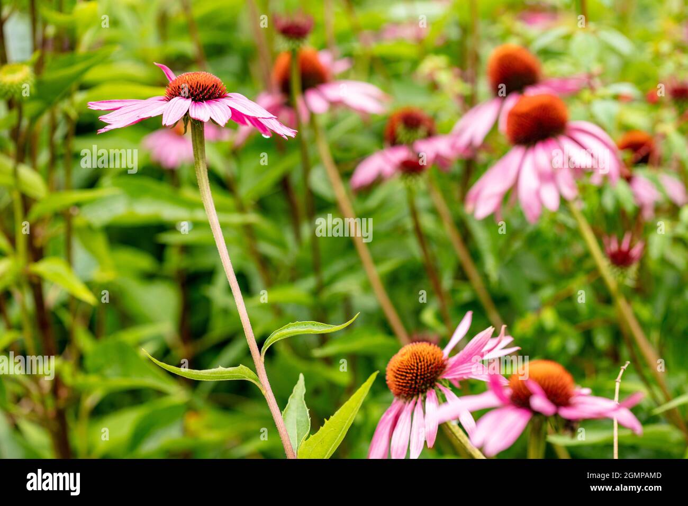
**The drooping petal seen at (417, 431) — depth? Reply in plain English.**
The drooping petal seen at (417, 431) sits about 49.5 centimetres away.

**What distance is the flower stem seen at (232, 277) from the camera at? Reply in plain English.**
Roughly 45.9 centimetres from the viewpoint.

**Estimate the distance from the camera to the coneflower seen at (195, 113). Reply in plain English.**
Approximately 45.8 centimetres.

**how far away is the lance-shaped leaf seen at (212, 373) from the camera in this shot
Reply in plain English.**
Depth: 43.7 centimetres.

**how far away is the coneflower seen at (195, 113) from the lance-shaped leaf seen at (212, 373)
Reply in plain English.**
Close to 12.0 centimetres.

**Give me the depth of point (561, 146). Reply in plain English.**
72.9 centimetres, roughly.

